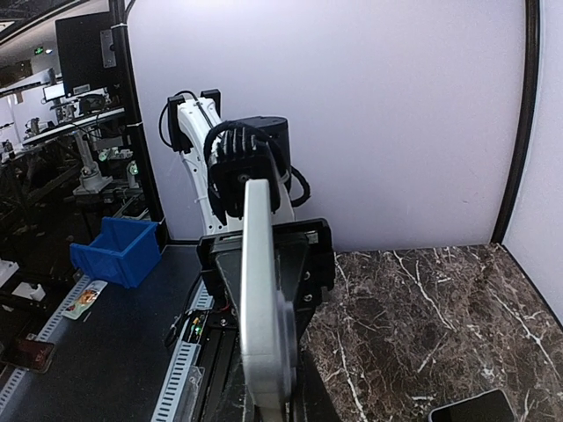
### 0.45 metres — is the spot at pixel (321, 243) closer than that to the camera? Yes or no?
yes

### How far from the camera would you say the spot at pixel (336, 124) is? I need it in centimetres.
66.4 centimetres

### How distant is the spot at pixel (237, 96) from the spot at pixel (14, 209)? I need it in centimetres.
343.4 centimetres

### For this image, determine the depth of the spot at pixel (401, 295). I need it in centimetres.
60.5 centimetres

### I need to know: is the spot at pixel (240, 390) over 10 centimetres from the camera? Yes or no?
no

